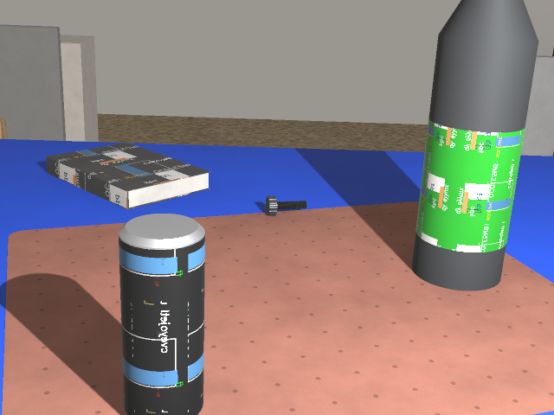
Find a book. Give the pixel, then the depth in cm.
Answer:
(128, 175), 91.5 cm

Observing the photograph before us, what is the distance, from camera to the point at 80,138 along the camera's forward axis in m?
3.748

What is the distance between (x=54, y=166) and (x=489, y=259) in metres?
0.587

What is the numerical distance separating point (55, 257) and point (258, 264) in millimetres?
203

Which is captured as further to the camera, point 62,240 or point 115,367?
point 62,240

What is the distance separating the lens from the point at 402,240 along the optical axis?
0.804 m

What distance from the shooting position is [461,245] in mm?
674

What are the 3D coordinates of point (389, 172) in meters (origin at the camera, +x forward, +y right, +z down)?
(1.062, 0.167, -0.052)

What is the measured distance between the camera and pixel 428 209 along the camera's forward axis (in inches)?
27.02

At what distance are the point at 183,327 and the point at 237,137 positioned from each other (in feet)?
14.188

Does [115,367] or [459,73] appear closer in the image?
[115,367]

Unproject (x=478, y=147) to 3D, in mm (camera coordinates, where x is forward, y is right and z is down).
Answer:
(642, 179, -54)

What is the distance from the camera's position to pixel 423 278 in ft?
2.317

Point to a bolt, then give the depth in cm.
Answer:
(276,206), 85.0 cm

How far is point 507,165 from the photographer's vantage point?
65.3cm

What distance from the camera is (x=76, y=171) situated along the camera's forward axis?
93.0cm

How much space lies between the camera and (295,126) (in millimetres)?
5091

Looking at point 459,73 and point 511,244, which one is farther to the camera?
point 511,244

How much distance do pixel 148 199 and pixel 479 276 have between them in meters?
0.410
